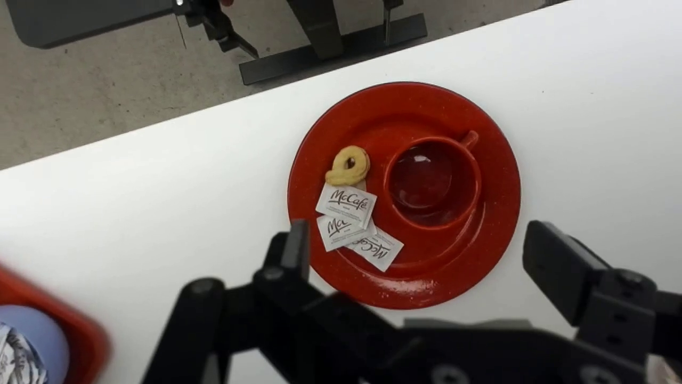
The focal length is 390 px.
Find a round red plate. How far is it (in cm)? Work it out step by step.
Location: (309, 176)
Endpoints: (356, 92), (454, 297)
Size in the image = sqrt((454 - 356)^2 + (297 - 92)^2) = 227 px
Real size: about 26.1 cm
Depth = focal length * real size / size in the image = 390 * 26.1 / 227 = 44.8 cm
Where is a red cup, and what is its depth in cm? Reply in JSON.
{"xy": [432, 182], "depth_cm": 45.4}
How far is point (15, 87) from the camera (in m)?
1.51
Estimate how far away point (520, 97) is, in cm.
44.7
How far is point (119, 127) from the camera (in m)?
1.52
